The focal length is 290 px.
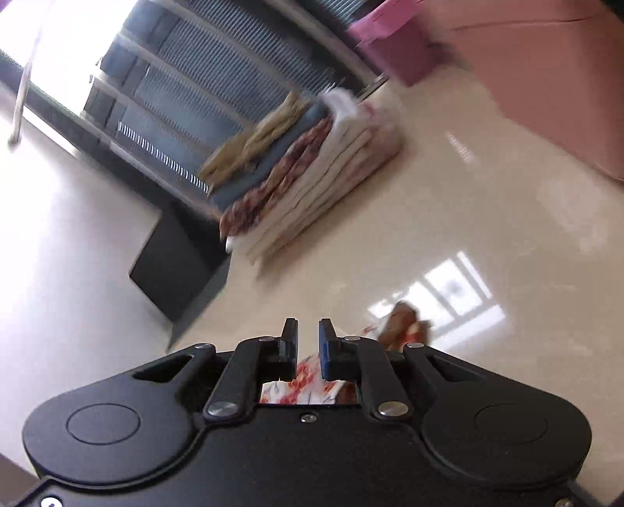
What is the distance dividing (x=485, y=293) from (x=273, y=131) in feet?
0.919

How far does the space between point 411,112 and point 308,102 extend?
0.442 feet

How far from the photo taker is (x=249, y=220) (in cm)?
35.5

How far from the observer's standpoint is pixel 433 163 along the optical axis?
23.7cm

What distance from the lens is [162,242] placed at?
624 millimetres

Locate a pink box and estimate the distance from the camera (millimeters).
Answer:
[393, 43], 336 millimeters

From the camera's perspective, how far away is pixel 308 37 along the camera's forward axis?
0.485 meters

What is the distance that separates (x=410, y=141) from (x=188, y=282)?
567 millimetres

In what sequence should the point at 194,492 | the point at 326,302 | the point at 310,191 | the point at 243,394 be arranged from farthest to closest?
the point at 310,191
the point at 326,302
the point at 243,394
the point at 194,492

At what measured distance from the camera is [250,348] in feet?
0.286

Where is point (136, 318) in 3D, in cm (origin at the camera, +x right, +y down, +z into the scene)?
(-46.9, 17.2, 68.0)

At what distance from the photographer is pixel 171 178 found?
69.6 centimetres

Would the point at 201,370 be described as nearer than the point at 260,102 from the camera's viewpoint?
Yes

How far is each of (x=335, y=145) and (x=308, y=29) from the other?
1.213 feet

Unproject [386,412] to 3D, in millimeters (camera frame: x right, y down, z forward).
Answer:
(16, 33, 54)

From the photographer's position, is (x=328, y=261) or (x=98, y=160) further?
(x=98, y=160)

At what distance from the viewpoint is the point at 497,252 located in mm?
141

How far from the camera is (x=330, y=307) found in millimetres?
240
